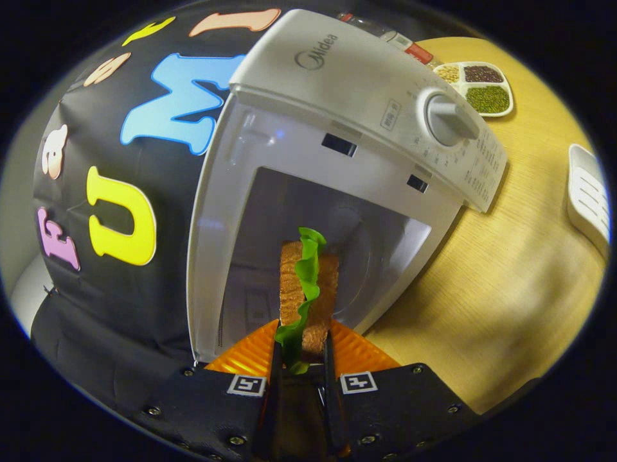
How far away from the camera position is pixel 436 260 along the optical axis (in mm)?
214

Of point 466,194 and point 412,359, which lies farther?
point 412,359

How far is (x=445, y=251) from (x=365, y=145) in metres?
0.18

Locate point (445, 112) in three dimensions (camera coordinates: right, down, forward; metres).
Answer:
(0.082, -0.080, 0.081)

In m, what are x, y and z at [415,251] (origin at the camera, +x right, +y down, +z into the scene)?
(0.116, 0.025, 0.200)

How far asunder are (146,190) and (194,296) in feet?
1.45

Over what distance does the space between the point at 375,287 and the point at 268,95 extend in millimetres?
255

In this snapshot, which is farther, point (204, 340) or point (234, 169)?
point (204, 340)

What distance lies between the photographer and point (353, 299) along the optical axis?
0.905ft

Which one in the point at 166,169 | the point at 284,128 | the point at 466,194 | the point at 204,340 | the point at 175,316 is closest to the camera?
the point at 284,128

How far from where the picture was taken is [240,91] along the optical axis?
0.226 ft

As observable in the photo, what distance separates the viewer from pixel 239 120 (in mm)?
86

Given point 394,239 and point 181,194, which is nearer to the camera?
point 394,239

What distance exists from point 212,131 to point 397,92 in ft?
1.48

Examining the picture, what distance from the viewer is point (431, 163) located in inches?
4.15

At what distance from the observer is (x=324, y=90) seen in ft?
0.23

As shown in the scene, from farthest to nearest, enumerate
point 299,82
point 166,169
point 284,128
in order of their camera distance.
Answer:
point 166,169
point 284,128
point 299,82

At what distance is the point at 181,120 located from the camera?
35.5cm

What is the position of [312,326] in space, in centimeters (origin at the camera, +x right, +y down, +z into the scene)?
(0.3, 6.1, 10.5)

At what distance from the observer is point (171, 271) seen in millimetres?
487

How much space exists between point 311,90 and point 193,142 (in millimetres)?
449

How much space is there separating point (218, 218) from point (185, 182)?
40.3 cm

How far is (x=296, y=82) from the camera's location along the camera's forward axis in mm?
66
